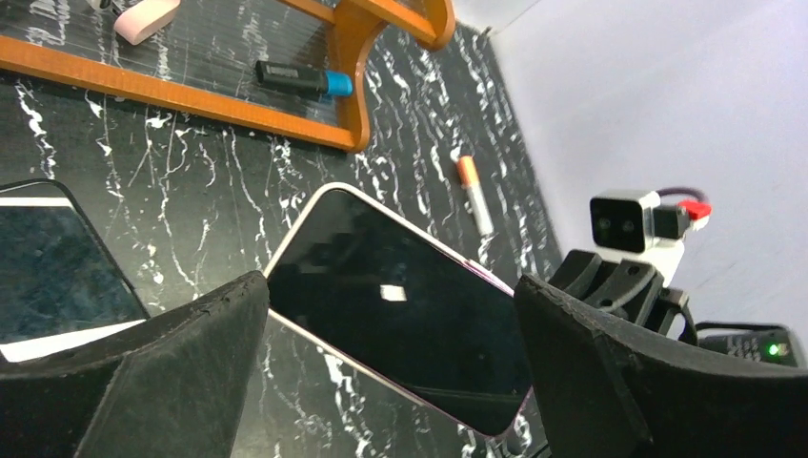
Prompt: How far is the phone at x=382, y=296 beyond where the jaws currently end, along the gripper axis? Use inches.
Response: about 0.8 in

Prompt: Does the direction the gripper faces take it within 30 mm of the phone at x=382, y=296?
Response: nope

